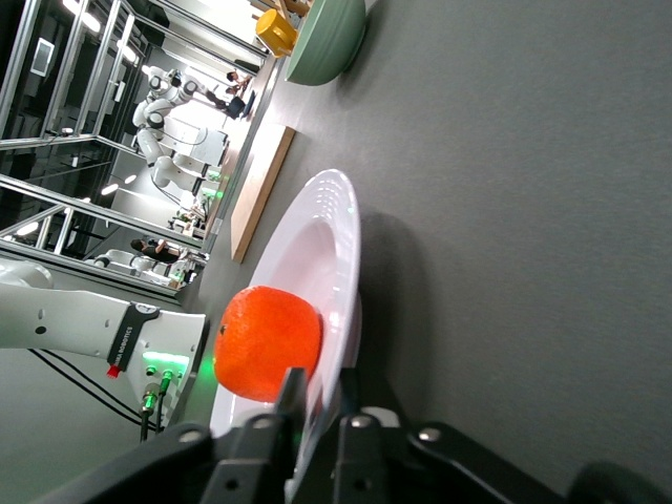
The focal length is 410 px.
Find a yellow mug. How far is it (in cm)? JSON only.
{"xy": [278, 36], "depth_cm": 85.6}
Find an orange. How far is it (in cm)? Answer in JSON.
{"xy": [269, 335], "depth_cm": 21.9}
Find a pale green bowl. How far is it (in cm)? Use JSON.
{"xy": [332, 32], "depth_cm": 40.5}
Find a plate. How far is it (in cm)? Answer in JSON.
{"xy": [309, 259], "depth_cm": 28.7}
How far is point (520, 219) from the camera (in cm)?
14.0
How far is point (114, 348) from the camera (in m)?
0.714
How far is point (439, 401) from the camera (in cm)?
14.5
